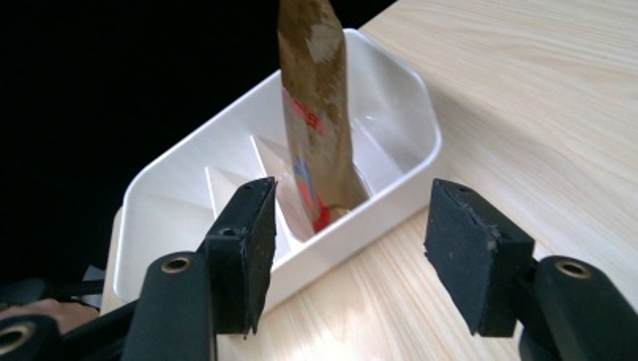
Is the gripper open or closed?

The gripper is open.

Range to the pouch at (316,107) in centimetres? A rough figure will do.

21 cm

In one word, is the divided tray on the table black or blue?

White

the depth at the spot at (395,65) in centimetres? A rough figure will do.

22 cm

How much distance separates the camera from the spot at (487,188) in centimetres? A rough figure will do.

24 cm

Report the depth value at the spot at (337,300). I need it in centimetres. A rough figure will do.

24 cm

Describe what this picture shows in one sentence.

A black gripper is positioned near a white tray with compartments on a light wood surface, and a brown packet with red and blue markings stands in the tray.

